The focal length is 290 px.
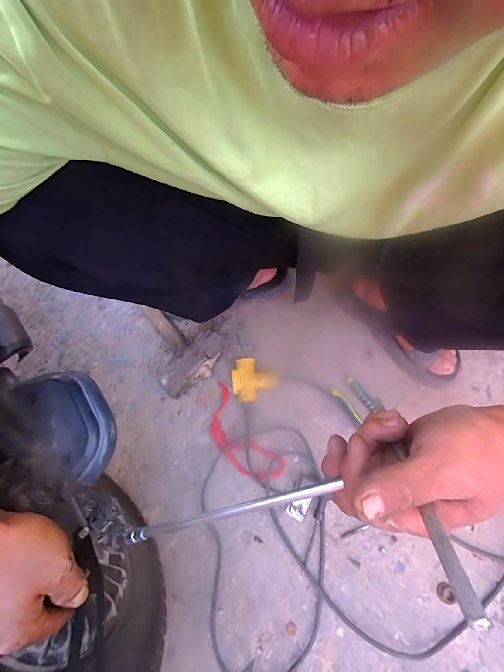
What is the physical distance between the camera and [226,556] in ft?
1.560

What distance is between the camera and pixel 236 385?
537mm

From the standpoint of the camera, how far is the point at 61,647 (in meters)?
0.266

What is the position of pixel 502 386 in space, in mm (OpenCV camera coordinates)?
(496, 100, 573)

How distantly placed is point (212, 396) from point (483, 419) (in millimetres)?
454

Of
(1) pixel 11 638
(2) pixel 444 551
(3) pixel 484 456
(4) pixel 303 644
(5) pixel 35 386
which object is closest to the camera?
(2) pixel 444 551

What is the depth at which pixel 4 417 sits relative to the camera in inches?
12.76

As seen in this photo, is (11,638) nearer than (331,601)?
Yes

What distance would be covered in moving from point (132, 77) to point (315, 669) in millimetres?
705

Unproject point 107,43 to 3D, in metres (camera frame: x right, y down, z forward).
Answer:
(-0.077, -0.155, 0.154)

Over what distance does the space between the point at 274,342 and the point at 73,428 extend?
0.382 metres

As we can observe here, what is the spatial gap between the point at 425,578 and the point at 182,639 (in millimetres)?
389

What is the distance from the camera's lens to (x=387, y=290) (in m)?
0.510

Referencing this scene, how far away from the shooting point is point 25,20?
0.139 metres

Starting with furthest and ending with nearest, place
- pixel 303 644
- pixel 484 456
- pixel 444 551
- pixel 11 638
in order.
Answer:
pixel 303 644, pixel 11 638, pixel 484 456, pixel 444 551

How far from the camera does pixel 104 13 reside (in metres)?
0.145

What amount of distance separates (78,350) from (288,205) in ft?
1.831

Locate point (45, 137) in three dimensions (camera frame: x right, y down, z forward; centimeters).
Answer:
(-13.5, -12.9, 18.9)

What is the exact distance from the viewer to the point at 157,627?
1.179 ft

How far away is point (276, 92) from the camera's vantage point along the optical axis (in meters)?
0.180

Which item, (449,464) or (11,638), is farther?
(11,638)

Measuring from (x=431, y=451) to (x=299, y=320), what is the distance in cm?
45.1

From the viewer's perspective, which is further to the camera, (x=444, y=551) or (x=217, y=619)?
(x=217, y=619)
